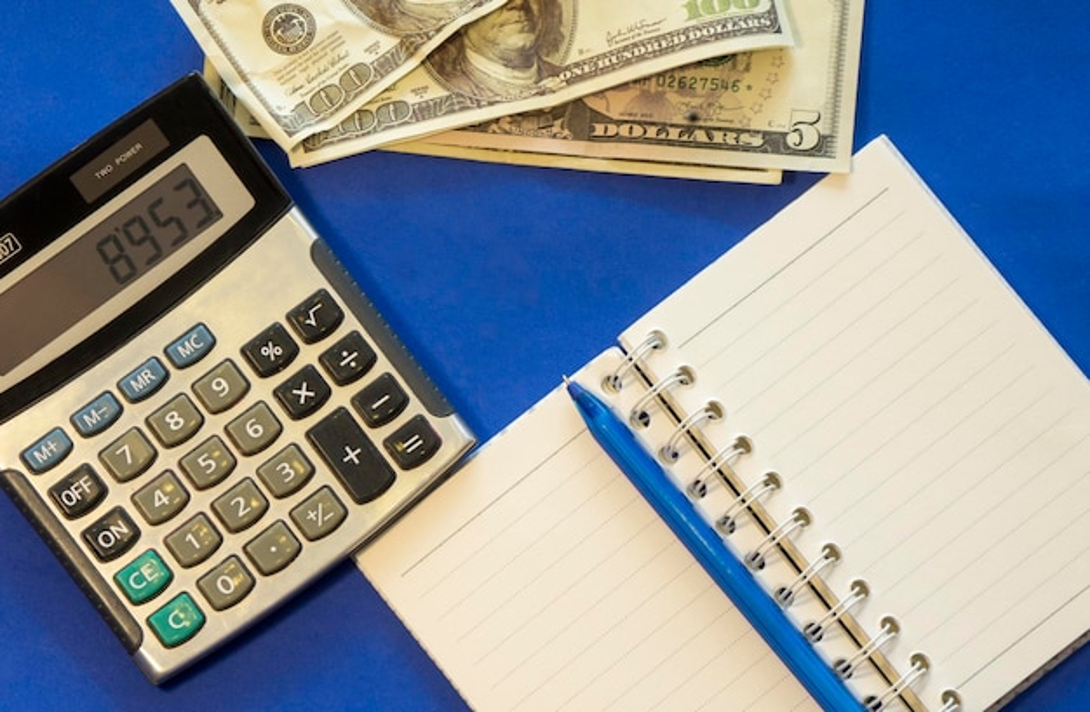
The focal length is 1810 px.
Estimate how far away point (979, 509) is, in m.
0.51
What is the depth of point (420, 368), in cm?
51.1
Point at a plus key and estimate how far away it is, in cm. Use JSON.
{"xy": [352, 456], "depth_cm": 50.0}
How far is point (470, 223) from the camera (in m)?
0.53
